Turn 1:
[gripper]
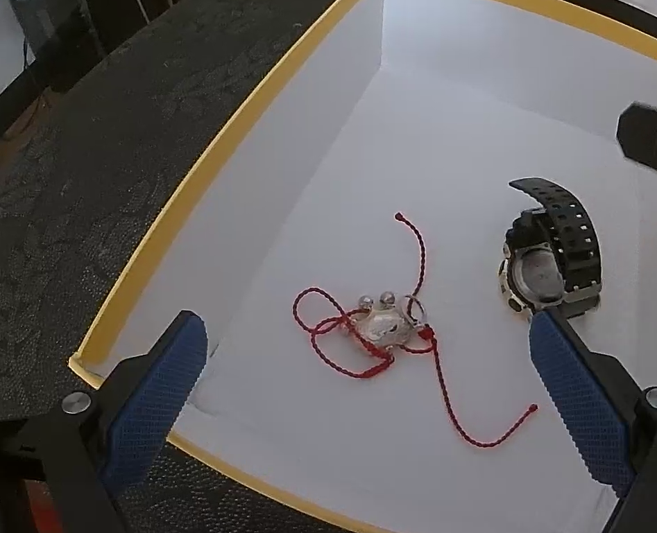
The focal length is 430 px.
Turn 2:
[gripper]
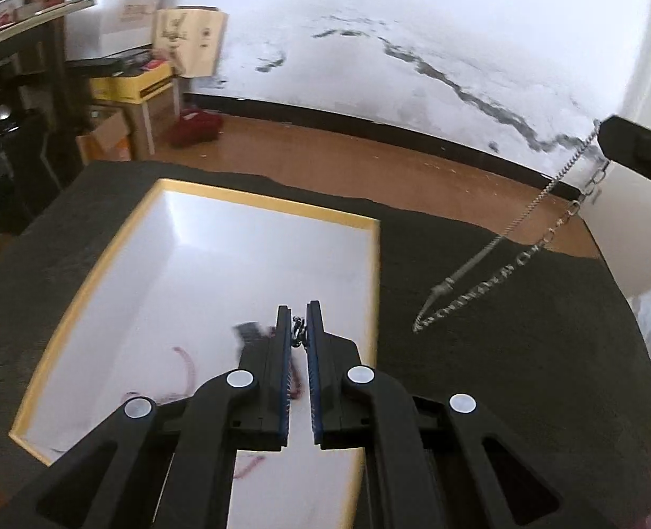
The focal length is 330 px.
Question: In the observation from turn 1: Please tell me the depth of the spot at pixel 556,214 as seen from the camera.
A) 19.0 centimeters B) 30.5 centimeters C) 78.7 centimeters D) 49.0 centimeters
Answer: A)

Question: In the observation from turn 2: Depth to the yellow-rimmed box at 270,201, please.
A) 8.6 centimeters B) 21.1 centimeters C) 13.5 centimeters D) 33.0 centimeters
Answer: D)

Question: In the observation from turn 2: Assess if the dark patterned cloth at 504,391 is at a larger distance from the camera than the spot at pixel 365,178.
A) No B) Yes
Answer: A)

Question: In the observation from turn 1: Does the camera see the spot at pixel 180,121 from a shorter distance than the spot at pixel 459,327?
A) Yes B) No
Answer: B)

